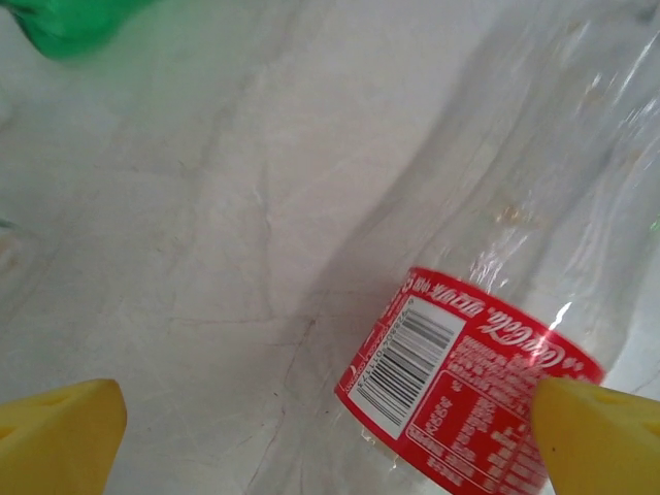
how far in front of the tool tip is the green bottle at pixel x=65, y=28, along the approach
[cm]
Looks like 10.9cm.
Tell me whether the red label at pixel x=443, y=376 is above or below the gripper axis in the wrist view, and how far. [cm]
Should be 0.3cm up.
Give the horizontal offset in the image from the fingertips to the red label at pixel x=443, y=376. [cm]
Approximately 2.8cm to the right.
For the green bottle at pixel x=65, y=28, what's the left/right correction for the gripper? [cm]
Just about 10.1cm to the left.
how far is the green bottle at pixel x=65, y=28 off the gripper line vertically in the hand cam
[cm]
Estimate: 8.1cm up.
